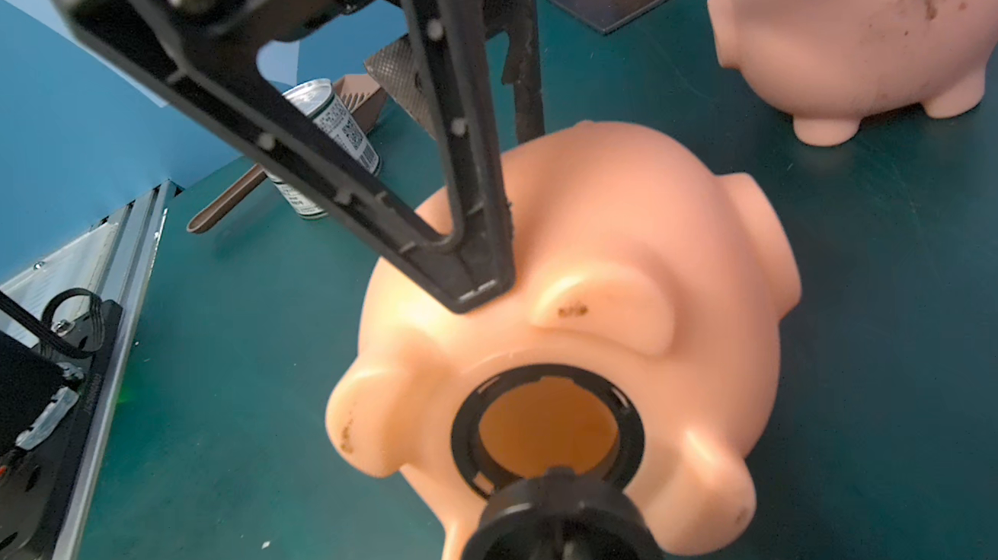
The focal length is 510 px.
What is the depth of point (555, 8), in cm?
49.7
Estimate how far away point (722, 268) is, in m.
0.111
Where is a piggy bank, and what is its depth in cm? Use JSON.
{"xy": [613, 373], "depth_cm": 10.5}
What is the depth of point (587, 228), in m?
0.106
